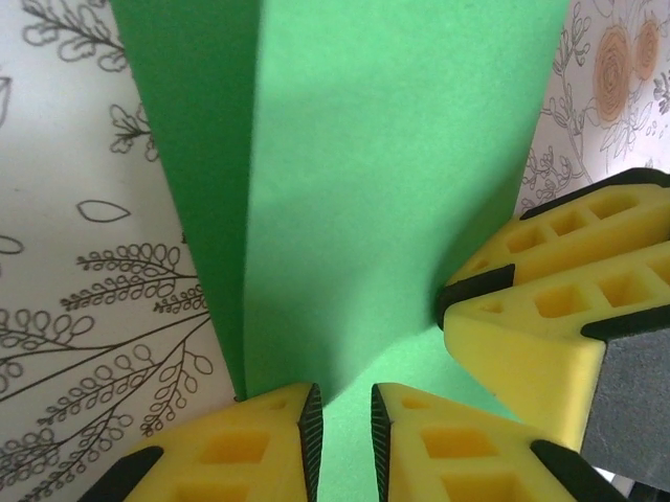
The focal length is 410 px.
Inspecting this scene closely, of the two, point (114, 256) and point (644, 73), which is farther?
point (644, 73)

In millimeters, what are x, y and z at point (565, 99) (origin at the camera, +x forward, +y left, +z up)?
(149, -84, 56)

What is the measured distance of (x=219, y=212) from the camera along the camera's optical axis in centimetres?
7.3

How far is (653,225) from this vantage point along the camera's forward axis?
100 mm

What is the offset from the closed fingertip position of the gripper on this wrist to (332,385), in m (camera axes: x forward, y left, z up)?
(0.004, 0.003, 0.002)

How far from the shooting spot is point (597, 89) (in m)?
0.17

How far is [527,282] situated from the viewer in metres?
0.10

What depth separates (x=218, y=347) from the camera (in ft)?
0.26

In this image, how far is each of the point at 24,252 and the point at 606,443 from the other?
4.53 inches

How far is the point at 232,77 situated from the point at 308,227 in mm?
30

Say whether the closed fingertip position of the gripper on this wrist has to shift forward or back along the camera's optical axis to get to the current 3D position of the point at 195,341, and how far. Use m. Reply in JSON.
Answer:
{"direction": "back", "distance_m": 0.018}

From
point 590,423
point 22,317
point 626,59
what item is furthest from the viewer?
point 626,59

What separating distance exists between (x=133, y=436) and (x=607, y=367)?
8.9 centimetres

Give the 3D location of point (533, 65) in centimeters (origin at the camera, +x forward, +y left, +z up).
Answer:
(11.0, -5.3, 5.1)

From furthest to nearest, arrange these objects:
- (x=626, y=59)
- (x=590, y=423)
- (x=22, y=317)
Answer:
(x=626, y=59), (x=590, y=423), (x=22, y=317)

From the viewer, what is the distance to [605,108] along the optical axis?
0.567 ft

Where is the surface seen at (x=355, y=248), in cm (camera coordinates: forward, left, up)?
(9.0, -0.4, 0.1)

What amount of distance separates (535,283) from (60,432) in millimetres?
100

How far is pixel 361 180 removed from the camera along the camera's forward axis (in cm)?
8.6

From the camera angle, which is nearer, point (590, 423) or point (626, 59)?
point (590, 423)

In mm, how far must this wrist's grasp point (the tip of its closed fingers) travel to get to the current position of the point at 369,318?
20

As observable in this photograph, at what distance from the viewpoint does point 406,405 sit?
7.9 centimetres

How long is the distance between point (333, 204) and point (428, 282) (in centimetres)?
4.1

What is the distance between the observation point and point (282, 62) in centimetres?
6.9

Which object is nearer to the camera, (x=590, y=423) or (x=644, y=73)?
(x=590, y=423)

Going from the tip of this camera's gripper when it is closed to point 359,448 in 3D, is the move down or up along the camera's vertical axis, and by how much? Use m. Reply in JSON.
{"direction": "down", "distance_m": 0.019}

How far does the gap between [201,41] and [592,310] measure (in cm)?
8.9
